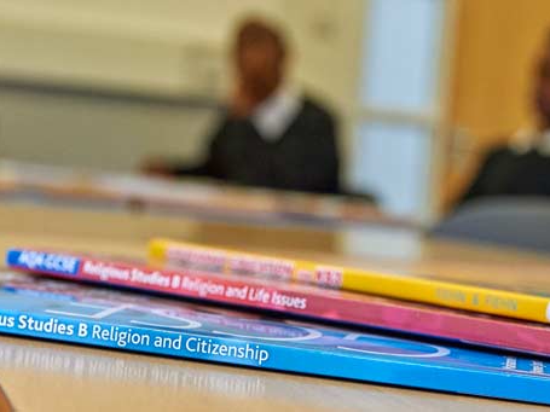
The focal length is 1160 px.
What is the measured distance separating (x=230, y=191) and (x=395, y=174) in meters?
3.02

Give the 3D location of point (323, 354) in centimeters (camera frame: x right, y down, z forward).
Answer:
(2, 6, 47)

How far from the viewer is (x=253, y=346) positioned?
1.55 feet

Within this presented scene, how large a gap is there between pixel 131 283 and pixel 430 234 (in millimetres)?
2051

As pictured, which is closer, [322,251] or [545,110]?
[322,251]

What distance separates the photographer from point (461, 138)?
231 inches

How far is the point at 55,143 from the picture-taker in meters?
5.66

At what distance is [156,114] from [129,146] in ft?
0.69

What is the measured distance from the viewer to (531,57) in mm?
6024

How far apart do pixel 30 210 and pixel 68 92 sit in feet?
13.2

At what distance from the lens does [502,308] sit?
0.54 metres

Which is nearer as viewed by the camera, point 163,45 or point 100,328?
point 100,328

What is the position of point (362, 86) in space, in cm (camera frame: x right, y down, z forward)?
(45, -61, 598)

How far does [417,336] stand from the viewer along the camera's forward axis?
0.54 meters

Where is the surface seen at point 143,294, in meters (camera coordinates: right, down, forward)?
(-0.07, 0.05, 0.60)

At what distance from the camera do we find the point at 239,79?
5.08 m

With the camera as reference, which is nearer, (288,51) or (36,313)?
(36,313)

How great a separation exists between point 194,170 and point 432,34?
1.78 metres

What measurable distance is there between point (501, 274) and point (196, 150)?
481cm

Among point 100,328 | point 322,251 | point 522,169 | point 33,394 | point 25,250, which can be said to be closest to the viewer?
point 33,394

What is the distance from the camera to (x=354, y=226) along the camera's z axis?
2.60 meters

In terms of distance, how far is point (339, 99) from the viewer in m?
5.92

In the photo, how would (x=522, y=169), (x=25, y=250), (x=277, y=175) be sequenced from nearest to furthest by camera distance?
1. (x=25, y=250)
2. (x=522, y=169)
3. (x=277, y=175)
